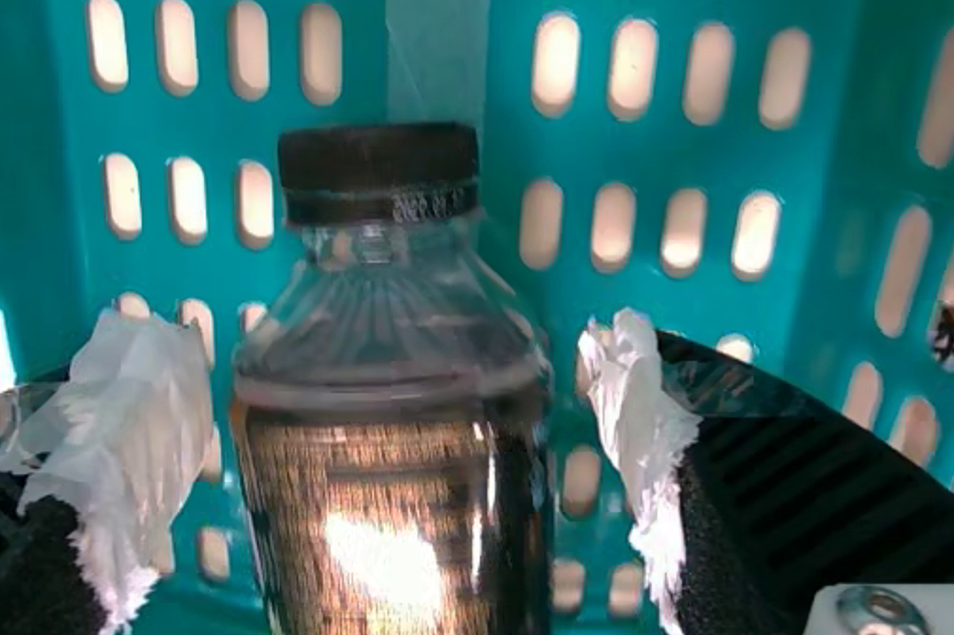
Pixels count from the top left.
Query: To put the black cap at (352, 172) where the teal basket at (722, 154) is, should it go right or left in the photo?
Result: right
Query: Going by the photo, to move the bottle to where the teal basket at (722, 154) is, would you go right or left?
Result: right
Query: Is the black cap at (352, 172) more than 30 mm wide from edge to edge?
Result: no
